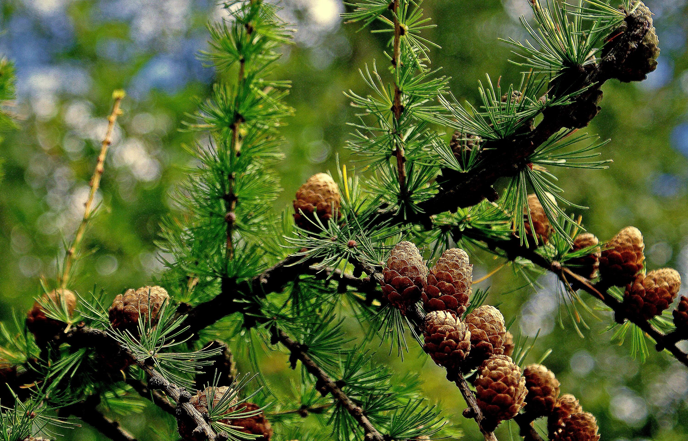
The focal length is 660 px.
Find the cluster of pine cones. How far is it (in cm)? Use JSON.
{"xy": [477, 342], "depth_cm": 27.1}
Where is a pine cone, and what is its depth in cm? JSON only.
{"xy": [499, 389], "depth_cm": 24.7}
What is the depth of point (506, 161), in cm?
28.7
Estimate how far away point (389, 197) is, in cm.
33.7
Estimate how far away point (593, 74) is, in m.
0.279
